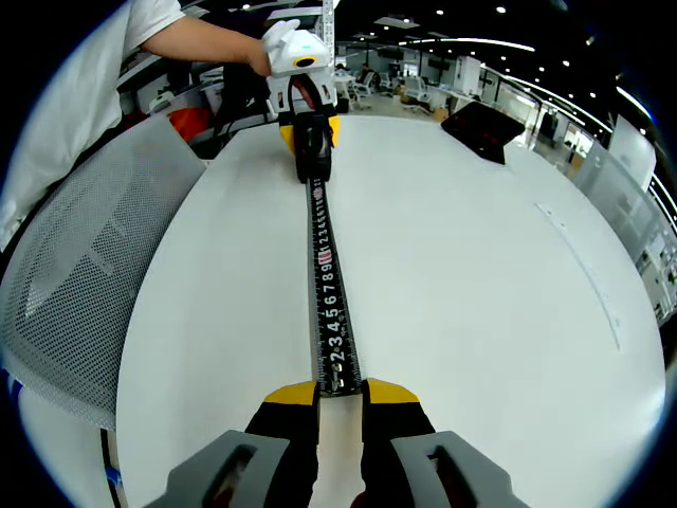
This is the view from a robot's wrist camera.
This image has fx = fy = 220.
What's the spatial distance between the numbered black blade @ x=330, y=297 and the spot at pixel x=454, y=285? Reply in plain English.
~0.105 m
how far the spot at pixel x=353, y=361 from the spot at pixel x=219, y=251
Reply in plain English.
Around 0.163 m, point to point.
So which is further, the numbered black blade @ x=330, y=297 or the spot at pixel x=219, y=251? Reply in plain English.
My answer is the spot at pixel x=219, y=251.
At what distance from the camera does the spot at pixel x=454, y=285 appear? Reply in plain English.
0.174 m or so.
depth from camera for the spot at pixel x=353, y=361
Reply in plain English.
Around 0.123 m.
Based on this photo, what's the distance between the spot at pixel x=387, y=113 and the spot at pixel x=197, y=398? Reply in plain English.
Around 4.144 m, point to point.
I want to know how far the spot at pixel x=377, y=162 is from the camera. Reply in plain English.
It's roughly 0.309 m from the lens.
